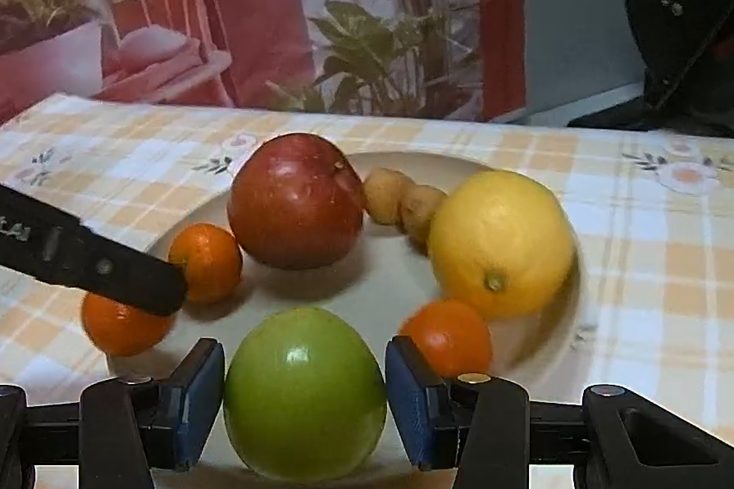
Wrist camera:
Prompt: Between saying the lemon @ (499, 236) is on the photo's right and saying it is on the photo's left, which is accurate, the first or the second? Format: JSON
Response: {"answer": "the first"}

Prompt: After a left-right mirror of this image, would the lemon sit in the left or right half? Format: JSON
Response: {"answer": "left"}

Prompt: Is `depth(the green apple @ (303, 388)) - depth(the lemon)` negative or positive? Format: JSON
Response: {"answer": "negative"}

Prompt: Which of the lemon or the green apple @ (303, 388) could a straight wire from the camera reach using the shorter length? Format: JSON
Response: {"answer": "the green apple"}

